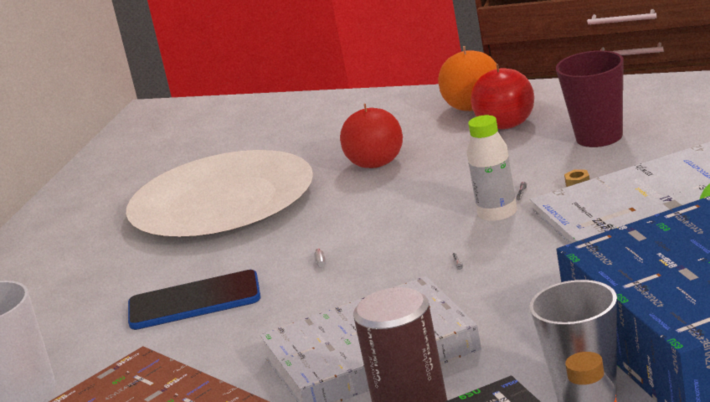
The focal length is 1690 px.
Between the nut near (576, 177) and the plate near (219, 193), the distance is 0.44 m.
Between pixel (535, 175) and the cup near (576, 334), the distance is 0.52 m.
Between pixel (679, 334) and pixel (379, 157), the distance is 0.65 m.
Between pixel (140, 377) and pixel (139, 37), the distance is 3.79 m.
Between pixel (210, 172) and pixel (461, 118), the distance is 0.32 m.
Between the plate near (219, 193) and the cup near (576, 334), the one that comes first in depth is the cup.
